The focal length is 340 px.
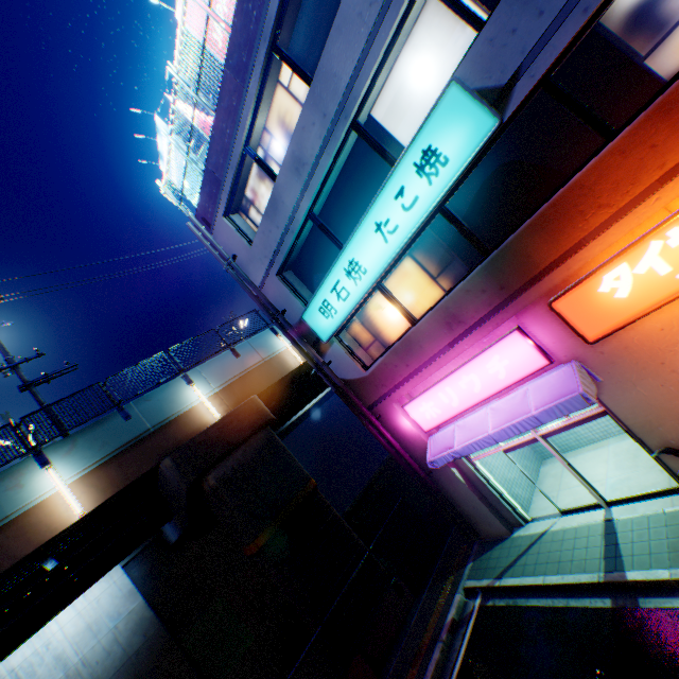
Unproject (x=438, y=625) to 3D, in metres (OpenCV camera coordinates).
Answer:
(2.85, 8.22, 9.76)

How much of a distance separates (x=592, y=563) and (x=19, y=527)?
595 inches

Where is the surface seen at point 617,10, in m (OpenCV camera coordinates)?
(4.45, -5.27, 5.43)

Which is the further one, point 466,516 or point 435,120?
point 466,516

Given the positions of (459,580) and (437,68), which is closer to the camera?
(437,68)

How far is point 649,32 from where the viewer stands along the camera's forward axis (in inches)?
210

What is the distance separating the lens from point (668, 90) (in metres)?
5.07

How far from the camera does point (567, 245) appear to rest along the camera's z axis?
21.7ft

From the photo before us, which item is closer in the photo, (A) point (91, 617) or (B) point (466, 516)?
(B) point (466, 516)

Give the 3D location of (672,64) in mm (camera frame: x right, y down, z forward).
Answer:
(5228, -4327, 5336)

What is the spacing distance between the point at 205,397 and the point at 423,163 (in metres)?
11.8

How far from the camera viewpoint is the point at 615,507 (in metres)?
8.55

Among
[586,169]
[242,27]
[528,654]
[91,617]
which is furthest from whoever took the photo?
[91,617]

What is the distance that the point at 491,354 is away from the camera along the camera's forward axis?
855 centimetres

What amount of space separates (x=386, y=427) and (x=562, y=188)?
334 inches

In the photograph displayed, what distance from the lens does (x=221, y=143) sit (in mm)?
10953

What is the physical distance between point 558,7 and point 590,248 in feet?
12.8

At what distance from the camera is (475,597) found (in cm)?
984

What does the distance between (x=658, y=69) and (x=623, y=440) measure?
9.48m

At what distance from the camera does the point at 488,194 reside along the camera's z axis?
300 inches

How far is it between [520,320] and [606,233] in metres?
2.41

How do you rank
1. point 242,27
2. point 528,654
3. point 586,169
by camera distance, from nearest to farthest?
point 586,169
point 528,654
point 242,27

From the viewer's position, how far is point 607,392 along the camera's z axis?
752 cm
